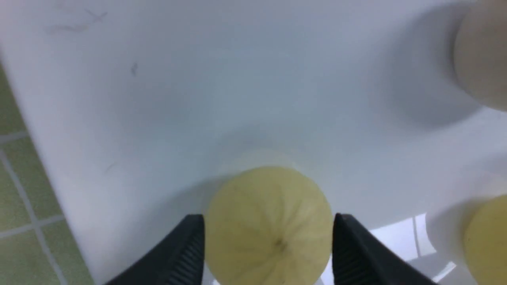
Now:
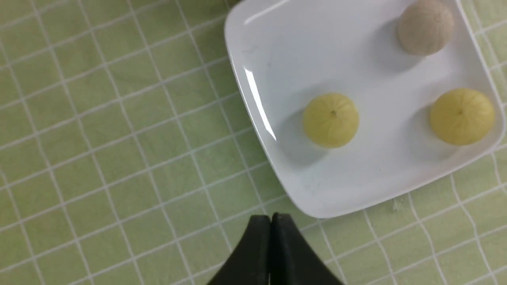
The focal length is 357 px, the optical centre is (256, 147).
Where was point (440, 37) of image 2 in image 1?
out of view
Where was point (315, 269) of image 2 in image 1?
on the gripper
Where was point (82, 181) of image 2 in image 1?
out of view
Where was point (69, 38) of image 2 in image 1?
out of view
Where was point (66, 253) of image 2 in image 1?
out of view
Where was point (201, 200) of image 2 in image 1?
out of view
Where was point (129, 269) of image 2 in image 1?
out of view
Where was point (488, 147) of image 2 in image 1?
out of view
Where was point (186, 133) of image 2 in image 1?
out of view
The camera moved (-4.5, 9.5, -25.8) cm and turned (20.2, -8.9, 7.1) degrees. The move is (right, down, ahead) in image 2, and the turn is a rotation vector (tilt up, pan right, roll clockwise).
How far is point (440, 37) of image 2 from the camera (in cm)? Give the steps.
Same point in image 1: out of view, so can't triangulate
Depth by eye ~ 38.2 cm
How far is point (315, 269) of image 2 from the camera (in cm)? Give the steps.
Same point in image 1: it moves with the camera, so can't triangulate
Depth by eye ~ 8.2 cm
